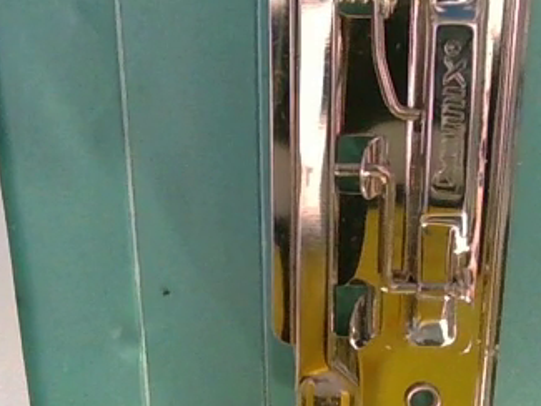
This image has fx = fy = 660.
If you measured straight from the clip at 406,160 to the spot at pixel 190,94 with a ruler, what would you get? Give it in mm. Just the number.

33

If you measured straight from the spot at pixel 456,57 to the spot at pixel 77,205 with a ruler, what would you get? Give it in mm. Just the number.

59

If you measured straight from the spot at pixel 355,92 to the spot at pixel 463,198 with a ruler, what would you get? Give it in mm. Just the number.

20

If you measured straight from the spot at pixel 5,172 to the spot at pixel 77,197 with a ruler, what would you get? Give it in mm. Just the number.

11

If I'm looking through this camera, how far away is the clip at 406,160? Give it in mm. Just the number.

83

